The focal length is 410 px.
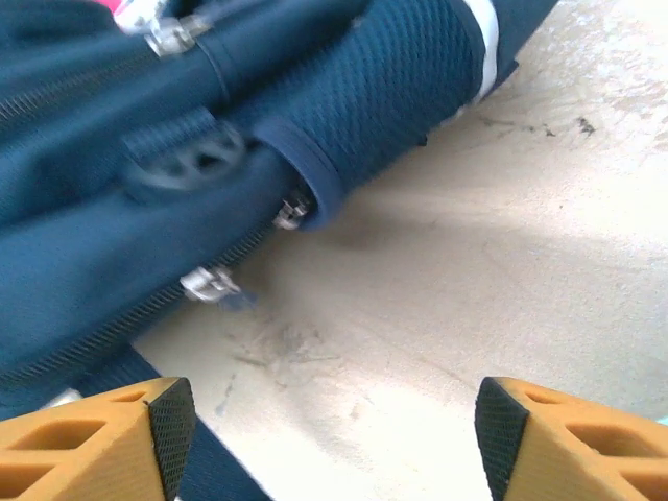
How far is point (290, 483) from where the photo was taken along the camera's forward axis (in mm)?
203

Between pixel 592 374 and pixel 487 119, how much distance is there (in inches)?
5.72

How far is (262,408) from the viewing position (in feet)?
0.751

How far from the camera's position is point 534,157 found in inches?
8.28

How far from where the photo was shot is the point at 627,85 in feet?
0.663

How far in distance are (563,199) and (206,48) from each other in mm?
176

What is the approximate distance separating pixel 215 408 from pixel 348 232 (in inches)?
5.24

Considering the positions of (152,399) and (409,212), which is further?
(409,212)

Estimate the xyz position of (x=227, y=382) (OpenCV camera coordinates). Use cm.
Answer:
(-6.7, 8.1, 24.8)

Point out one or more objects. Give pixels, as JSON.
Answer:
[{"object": "zip pulls", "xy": [209, 284]}]

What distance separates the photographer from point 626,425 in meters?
0.069

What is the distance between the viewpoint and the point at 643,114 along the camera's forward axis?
0.193 m

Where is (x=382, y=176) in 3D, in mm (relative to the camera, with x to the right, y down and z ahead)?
(29, -45, 255)

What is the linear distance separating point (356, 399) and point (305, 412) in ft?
0.100

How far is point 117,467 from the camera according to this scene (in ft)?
0.211

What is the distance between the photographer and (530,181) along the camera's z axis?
20.6 cm

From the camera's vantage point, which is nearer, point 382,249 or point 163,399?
point 163,399

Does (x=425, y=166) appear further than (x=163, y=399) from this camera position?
Yes
